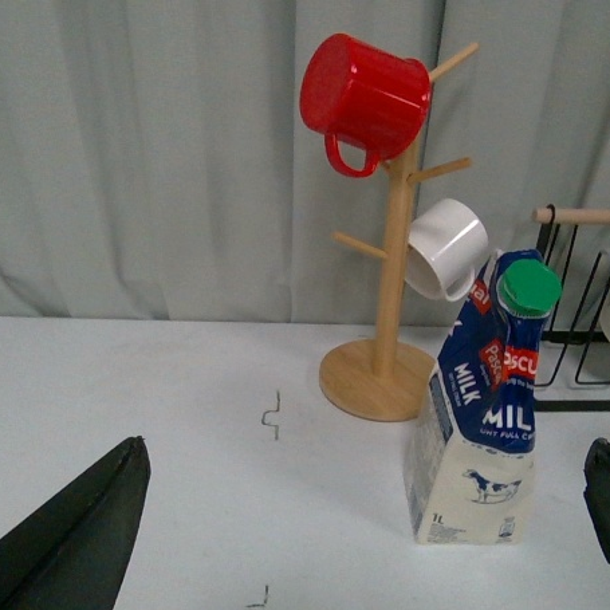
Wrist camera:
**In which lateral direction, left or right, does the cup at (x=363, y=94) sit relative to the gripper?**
right

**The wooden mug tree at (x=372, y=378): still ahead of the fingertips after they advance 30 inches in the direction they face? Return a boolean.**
false

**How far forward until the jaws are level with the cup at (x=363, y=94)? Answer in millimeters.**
303 millimeters

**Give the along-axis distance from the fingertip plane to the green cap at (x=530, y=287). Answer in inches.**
7 inches

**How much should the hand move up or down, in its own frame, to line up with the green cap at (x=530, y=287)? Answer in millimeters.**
53 millimeters down

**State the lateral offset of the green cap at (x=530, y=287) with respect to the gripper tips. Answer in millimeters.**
109 millimeters to the right

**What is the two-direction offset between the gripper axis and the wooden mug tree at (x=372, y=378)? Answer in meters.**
0.05 meters to the right / 0.23 meters down

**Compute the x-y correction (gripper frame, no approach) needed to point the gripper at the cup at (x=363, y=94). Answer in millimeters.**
28 millimeters to the right / 28 millimeters up

